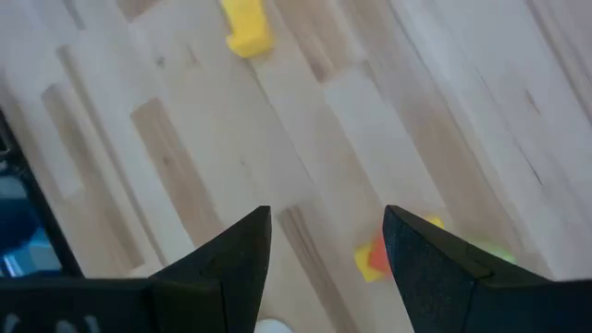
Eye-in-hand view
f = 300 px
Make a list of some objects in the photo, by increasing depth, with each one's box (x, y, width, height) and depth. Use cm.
- yellow block: [354, 243, 30, 39], 23.7 cm
- yellow block: [222, 0, 52, 57], 24.0 cm

